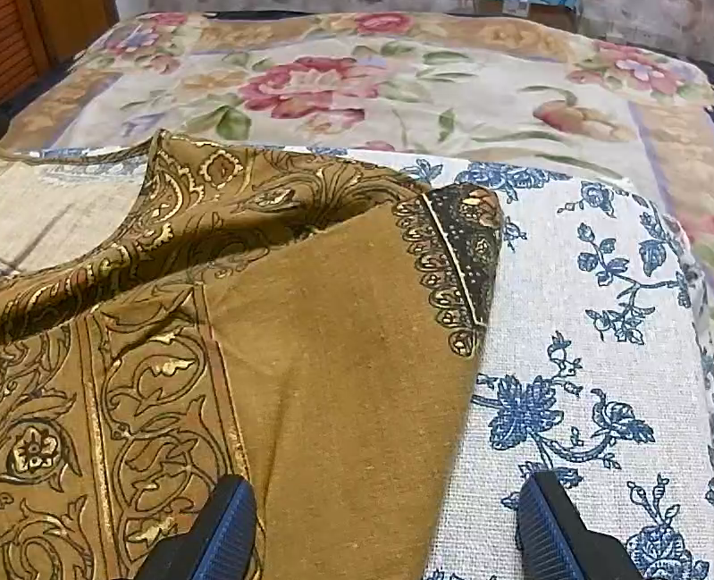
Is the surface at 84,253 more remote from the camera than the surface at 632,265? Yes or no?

Yes

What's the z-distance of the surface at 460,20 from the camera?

About 1.111 m

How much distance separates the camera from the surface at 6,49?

About 1.014 m

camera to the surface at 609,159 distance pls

About 0.724 m

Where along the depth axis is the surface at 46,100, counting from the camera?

About 0.969 m

